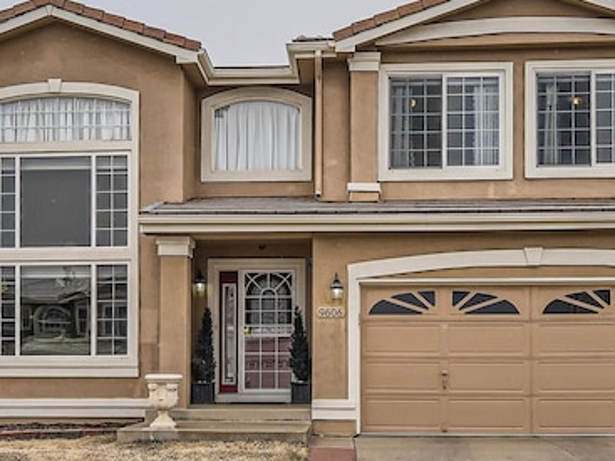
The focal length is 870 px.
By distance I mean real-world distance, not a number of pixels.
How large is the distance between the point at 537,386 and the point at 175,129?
21.8 feet

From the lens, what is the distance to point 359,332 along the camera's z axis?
12.6 meters

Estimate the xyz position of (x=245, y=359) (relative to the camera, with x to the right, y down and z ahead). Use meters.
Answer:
(-1.02, 2.12, 14.35)

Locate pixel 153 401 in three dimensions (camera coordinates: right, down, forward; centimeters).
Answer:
(-212, 234, 1202)

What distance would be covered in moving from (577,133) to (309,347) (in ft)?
17.3

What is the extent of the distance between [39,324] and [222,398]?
312cm

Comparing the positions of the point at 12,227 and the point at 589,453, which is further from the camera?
the point at 12,227

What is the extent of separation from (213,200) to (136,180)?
1.27 m

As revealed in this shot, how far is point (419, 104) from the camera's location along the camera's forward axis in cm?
1339

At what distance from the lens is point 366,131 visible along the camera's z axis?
43.3 ft

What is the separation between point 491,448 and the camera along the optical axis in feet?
37.1

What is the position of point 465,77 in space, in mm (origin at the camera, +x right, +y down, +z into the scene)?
(2419, -2343, 13334)

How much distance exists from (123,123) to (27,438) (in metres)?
4.96

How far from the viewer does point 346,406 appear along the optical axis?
1236 cm

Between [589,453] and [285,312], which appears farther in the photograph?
[285,312]

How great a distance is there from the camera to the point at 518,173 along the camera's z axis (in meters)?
13.2

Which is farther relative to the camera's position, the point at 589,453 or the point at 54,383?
the point at 54,383

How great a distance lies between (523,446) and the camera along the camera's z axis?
1138 cm

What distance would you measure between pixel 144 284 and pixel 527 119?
6.35 metres

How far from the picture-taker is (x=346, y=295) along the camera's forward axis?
12.5 metres

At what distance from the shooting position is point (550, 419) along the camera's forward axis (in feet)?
40.5
